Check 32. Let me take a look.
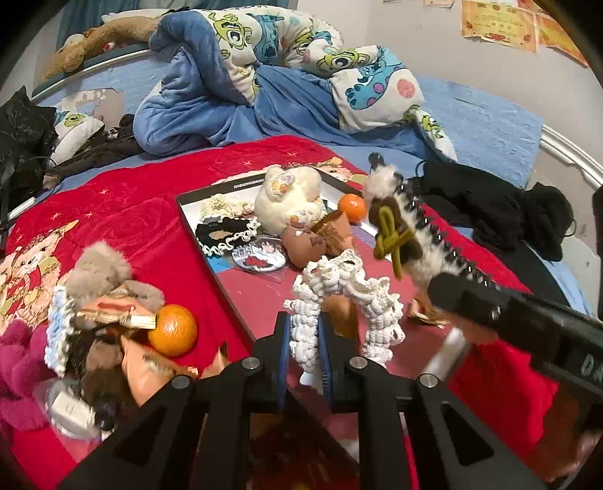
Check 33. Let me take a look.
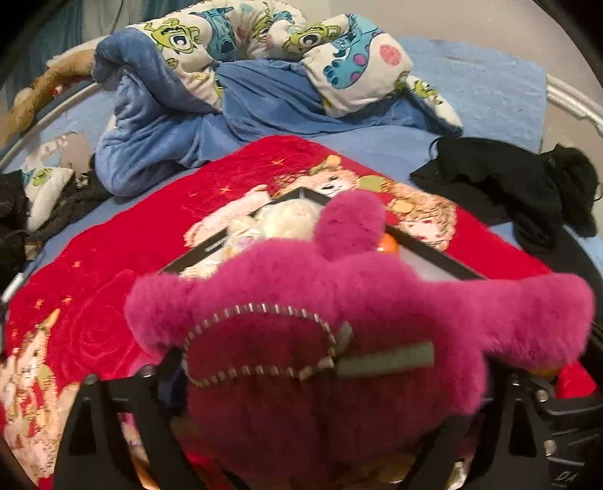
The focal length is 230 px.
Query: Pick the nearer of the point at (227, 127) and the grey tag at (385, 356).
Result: grey tag at (385, 356)
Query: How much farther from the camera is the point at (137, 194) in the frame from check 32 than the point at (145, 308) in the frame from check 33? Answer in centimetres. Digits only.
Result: 27.4
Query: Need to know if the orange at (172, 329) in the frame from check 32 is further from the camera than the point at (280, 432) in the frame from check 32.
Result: Yes.
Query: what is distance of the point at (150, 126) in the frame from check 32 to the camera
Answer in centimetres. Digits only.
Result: 46.9
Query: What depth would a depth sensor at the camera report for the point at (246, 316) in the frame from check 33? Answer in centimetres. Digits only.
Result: 5.4
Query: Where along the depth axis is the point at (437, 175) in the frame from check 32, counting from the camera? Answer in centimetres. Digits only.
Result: 42.6
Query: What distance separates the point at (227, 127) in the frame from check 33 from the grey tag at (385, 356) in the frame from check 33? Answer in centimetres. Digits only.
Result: 64.1
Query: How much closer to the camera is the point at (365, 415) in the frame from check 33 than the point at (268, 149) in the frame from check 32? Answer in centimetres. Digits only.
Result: 48.3
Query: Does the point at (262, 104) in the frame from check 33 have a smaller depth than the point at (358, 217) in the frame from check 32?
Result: No.
